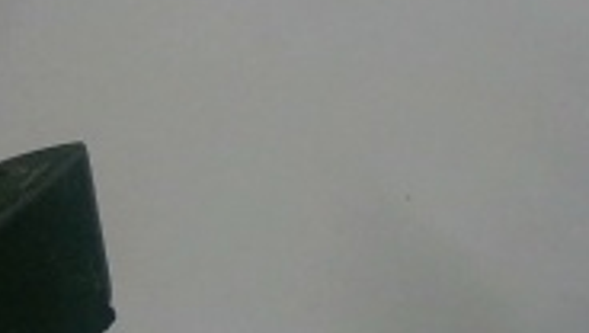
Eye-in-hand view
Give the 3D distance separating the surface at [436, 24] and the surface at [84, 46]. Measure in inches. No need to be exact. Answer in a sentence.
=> The surface at [436, 24] and the surface at [84, 46] sit about 5 in from each other.
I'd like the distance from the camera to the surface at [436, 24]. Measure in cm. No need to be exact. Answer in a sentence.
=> From the viewpoint of this photo, the surface at [436, 24] is 20 cm away.
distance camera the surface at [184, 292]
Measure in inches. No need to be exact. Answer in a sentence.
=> The surface at [184, 292] has a depth from the camera of 7 in.
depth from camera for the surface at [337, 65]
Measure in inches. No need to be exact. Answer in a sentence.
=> The camera sees the surface at [337, 65] at a depth of 8 in.
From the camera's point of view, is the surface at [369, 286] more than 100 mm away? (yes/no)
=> Yes
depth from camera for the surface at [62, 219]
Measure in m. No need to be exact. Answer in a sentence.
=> The z-distance from the camera to the surface at [62, 219] is 0.08 m.
